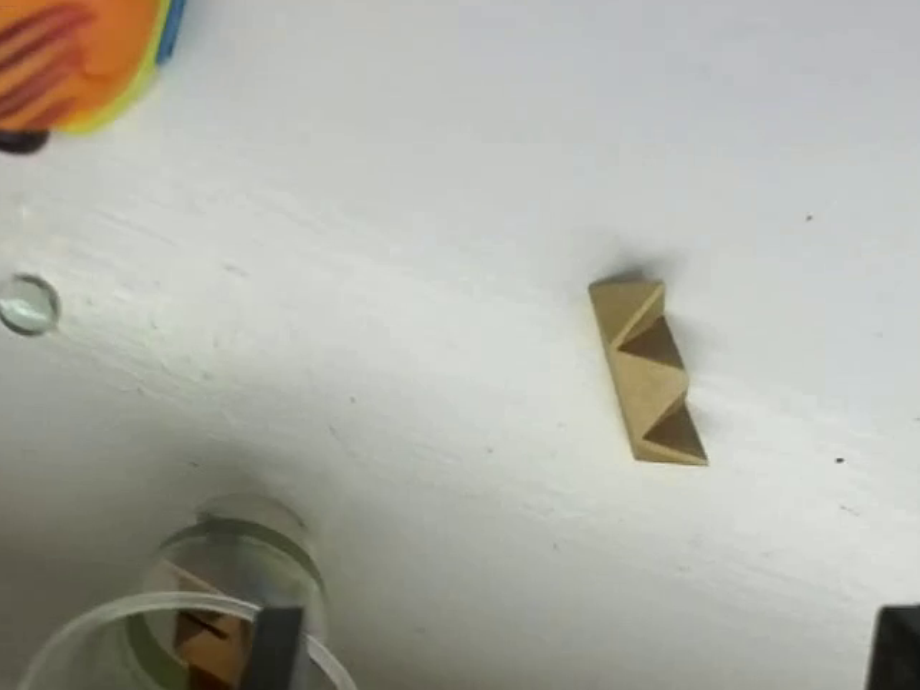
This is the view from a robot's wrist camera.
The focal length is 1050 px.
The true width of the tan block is 23 mm.
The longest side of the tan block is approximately 65 mm.
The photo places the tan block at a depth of 331 mm.
